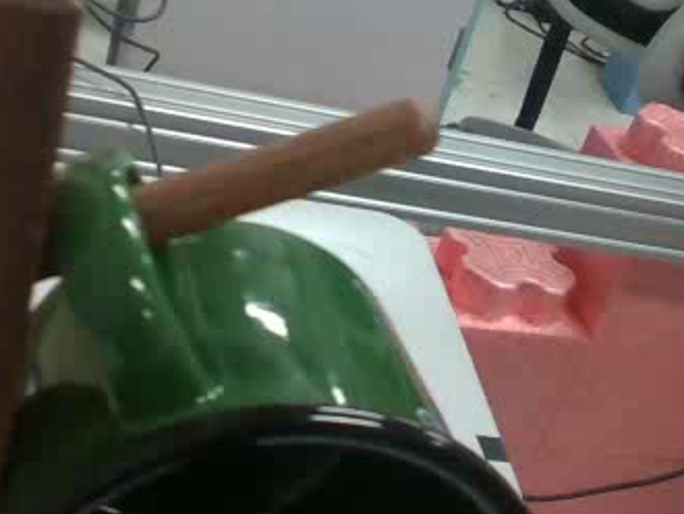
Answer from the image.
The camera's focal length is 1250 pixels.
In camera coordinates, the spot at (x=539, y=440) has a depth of 126.0 cm.
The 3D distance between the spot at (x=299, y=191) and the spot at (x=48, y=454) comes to 5.4 cm.
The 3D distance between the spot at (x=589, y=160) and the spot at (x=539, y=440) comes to 33.5 cm.
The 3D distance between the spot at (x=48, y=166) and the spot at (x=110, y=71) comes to 76.5 cm.
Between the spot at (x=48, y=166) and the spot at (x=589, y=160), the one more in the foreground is the spot at (x=48, y=166).
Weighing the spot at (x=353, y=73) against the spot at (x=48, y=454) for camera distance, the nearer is the spot at (x=48, y=454).
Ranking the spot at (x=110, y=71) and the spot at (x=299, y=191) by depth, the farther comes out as the spot at (x=110, y=71).
